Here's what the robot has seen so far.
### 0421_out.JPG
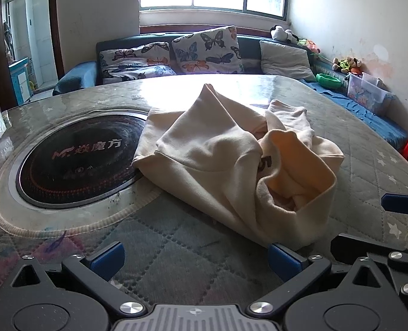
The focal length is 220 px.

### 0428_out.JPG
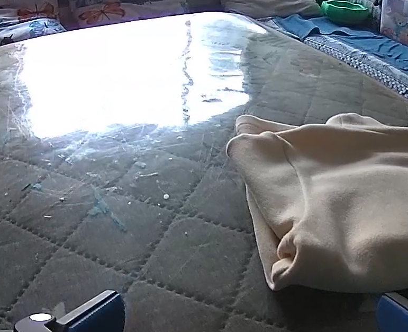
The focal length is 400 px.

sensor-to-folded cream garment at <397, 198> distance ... 20.7 cm
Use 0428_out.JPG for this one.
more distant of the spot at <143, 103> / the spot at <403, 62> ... The spot at <403, 62>
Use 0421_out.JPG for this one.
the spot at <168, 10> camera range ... 213.2 cm
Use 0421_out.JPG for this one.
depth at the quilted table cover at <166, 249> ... 16.9 cm
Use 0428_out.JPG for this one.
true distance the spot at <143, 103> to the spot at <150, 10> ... 172.2 cm
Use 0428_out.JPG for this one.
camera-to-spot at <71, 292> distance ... 17.9 cm
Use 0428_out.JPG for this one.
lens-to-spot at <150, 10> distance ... 189.5 cm
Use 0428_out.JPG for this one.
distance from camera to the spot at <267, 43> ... 53.0 cm
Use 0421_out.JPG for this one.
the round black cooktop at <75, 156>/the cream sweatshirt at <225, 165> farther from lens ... The round black cooktop
